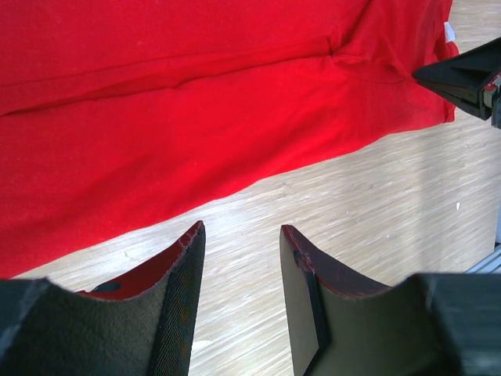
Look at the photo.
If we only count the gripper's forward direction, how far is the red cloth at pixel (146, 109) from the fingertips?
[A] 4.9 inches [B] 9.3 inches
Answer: [A] 4.9 inches
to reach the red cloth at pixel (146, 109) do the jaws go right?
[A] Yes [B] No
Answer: [B] No
